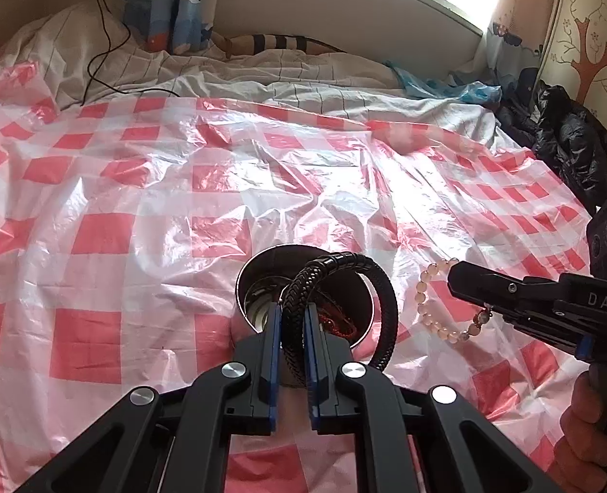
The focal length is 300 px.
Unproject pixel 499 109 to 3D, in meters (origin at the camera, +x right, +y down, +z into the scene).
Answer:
(0.782, -0.527, 0.887)

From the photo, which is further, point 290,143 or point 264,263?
point 290,143

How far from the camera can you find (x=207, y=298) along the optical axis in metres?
0.222

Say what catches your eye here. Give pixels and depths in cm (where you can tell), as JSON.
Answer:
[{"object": "metal tin", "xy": [265, 267], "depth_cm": 22.6}, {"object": "red-and-white checked plastic sheet", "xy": [106, 232], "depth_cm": 22.5}, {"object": "black braided bracelet", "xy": [340, 300]}]

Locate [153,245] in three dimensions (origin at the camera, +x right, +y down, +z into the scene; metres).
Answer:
(-0.130, 0.000, 0.235)

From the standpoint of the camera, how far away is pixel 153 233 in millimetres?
245

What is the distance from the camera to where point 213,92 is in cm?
55.1

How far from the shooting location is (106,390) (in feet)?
0.481

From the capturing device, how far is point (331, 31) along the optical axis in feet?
2.745

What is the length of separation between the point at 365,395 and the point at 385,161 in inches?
18.67

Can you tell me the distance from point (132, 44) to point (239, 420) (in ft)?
2.635

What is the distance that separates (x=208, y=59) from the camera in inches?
24.32

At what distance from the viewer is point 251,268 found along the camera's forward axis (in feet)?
0.695

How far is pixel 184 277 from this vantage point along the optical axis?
0.738 feet

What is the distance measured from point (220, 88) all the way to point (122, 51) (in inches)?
10.80

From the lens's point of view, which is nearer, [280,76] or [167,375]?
[167,375]

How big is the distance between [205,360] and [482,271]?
187 millimetres
